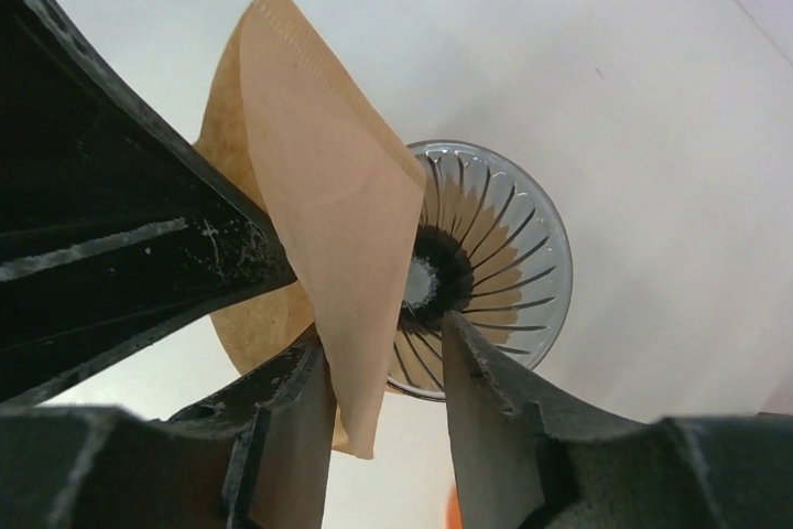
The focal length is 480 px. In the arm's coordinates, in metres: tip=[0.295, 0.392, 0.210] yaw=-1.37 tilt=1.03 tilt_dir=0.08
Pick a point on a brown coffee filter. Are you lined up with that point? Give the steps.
Brown coffee filter: pixel (297, 138)
Spot straight below the gripper: (392, 318)
Offset right in the image ~ -0.031 m
Offset up in the image ~ 0.045 m
Image right, in the arm's axes = (cos(yaw), sin(yaw)) = (cos(-1.37), sin(-1.37)) = (0.199, -0.980)
Image up, in the arm's axes = (-sin(yaw), cos(yaw)) = (0.980, 0.199)
Move = offset right * image right + offset up * image up = -0.031 * (0.199, -0.980) + 0.045 * (0.980, 0.199) = (0.038, 0.039) m
Goal = tip + move = (0.295, 0.392) + (0.038, 0.039) = (0.333, 0.431) m
Distance to move = sqrt(0.038**2 + 0.039**2) = 0.054 m
Lined up (within 0.02 m)? 0.054 >= 0.02, so no
